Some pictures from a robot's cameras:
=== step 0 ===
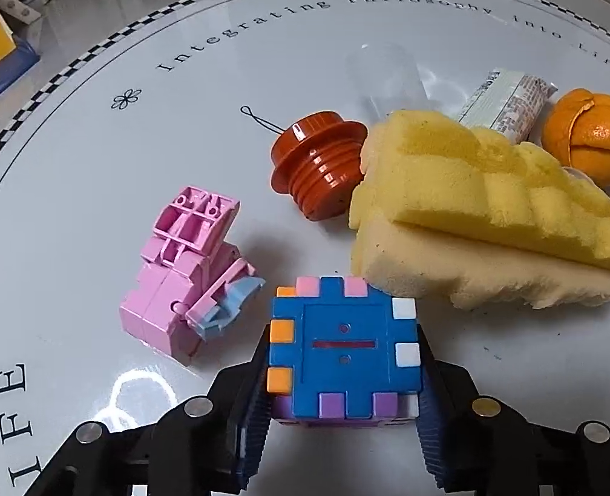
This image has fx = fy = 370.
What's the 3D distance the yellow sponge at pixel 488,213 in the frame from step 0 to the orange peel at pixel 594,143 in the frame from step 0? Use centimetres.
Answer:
10.6
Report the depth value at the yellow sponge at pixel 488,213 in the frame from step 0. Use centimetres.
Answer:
8.8
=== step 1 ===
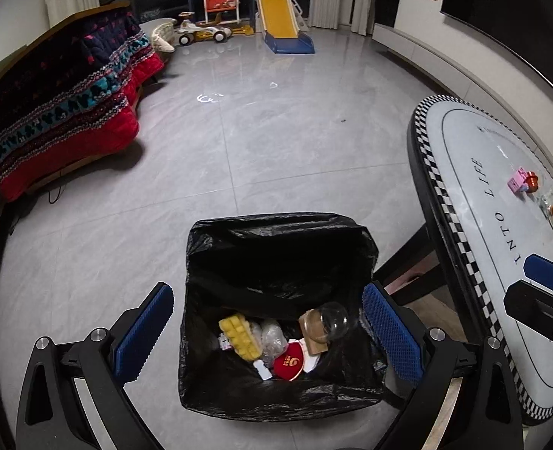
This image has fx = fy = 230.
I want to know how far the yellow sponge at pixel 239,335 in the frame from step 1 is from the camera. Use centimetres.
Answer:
41.6
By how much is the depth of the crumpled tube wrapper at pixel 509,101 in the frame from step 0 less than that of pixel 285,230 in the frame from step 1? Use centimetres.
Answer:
25.3
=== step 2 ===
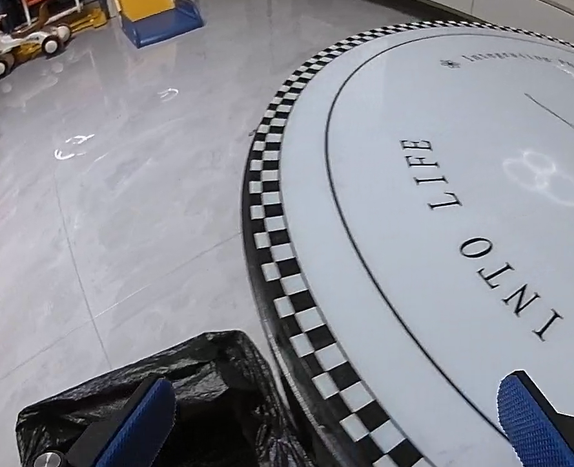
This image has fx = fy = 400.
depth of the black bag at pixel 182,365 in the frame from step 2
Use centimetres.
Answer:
38.5
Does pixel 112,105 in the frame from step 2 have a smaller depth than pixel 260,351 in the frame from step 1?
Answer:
No
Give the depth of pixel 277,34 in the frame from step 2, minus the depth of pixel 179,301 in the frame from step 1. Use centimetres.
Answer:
107.0
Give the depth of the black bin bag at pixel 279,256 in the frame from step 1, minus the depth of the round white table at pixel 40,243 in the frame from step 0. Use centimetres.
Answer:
27.7
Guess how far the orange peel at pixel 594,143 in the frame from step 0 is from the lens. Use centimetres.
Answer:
13.3
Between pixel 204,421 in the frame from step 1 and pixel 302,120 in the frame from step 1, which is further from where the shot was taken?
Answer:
pixel 302,120 in the frame from step 1
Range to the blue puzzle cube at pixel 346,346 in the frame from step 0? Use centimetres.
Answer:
9.2
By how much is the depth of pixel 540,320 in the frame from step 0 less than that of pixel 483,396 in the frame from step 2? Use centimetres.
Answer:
3.1
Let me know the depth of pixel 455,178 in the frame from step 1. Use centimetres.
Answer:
23.5
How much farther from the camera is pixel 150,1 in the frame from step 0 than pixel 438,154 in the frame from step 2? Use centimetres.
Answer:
116.5
